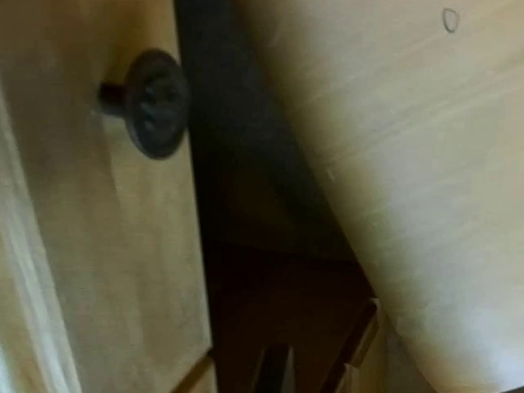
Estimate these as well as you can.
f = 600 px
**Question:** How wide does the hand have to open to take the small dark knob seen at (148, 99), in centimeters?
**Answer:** 2.5 centimeters

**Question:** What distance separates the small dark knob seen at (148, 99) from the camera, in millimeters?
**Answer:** 174 millimeters

